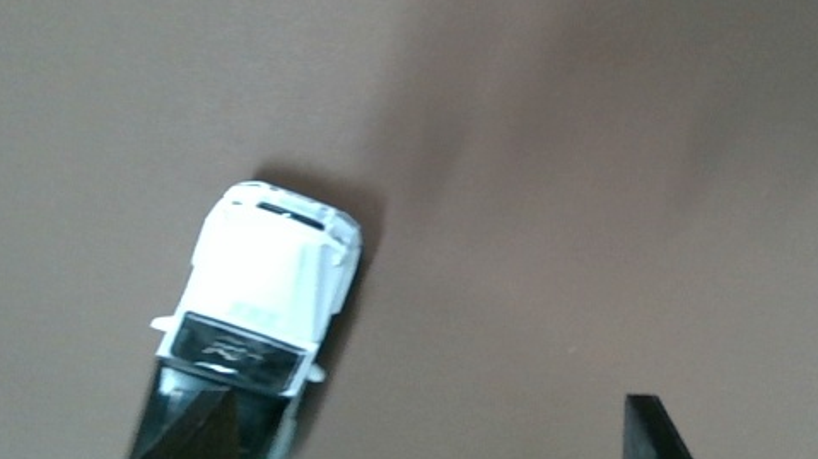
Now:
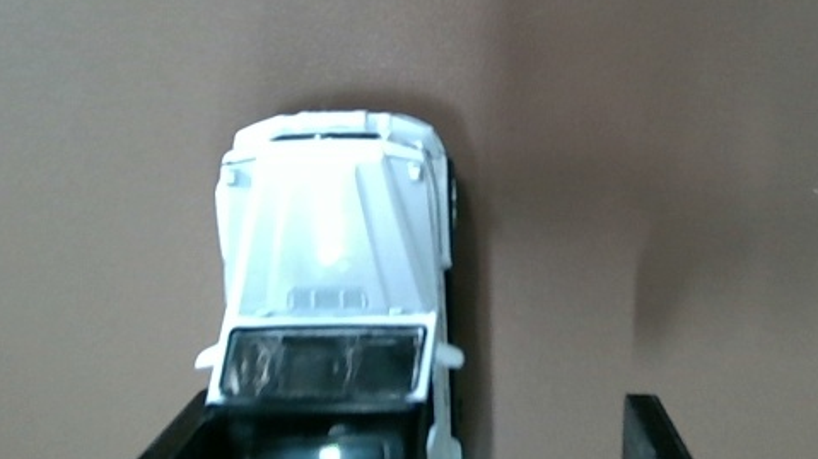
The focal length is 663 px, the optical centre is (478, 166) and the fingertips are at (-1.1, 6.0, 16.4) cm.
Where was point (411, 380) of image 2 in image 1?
[286, 381]
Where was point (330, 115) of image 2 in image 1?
[297, 199]
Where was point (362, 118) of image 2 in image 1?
[317, 209]
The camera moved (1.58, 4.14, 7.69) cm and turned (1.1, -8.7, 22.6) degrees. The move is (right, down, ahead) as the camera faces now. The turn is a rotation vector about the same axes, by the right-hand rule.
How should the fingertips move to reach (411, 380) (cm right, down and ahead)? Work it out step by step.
In image 1: (286, 381)
Lens distortion: small
With the camera's turn undone = (286, 381) rotated by (-1.1, 8.7, -22.6) degrees = (485, 427)
Shift in x = 485 − 411 = 74 px
Pixels from centre = 485 − 478 = 7 px
Depth = (focal length × move right − pixels from centre × move ahead) ÷ shift = (663 × 1.58 − 7 × 7.69) ÷ 74 = (1047.54 − 53.83) ÷ 74 = 993.71 ÷ 74 = 13.4 cm
Right of the camera = (x − centre x) × depth ÷ focal length = (411 − 478) × 13.4 ÷ 663 = -1.4 cm
Down from the camera = (y − centre y) × depth ÷ focal length = (380 − 166) × 13.4 ÷ 663 = 4.3 cm
Offset = (right, down, depth) − fingertips = (-1.4, 4.3, 13.4) − (-1.1, 6.0, 16.4) = (-0.3, -1.7, -3.0) cm
If I closed now, would that point be between the fingertips? no
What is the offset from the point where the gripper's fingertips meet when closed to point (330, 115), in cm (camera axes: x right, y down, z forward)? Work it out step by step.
In image 1: (297, 199)
Lens distortion: small
With the camera's turn undone = (297, 199) rotated by (-1.1, 8.7, -22.6) degrees = (427, 257)
Shift in y = 257 − 115 = 142 px
Pixels from centre = 257 − 166 = 91 px
Depth = (focal length × move down − pixels from centre × move ahead) ÷ shift = (663 × 4.14 − 91 × 7.69) ÷ 142 = (2744.82 − 699.79) ÷ 142 = 2045.03 ÷ 142 = 14.4 cm
Right of the camera = (x − centre x) × depth ÷ focal length = (330 − 478) × 14.4 ÷ 663 = -3.2 cm
Down from the camera = (y − centre y) × depth ÷ focal length = (115 − 166) × 14.4 ÷ 663 = -1.1 cm
Offset = (right, down, depth) − fingertips = (-3.2, -1.1, 14.4) − (-1.1, 6.0, 16.4) = (-2.1, -7.1, -2.0) cm
If I closed now, would that point be between the fingertips? no
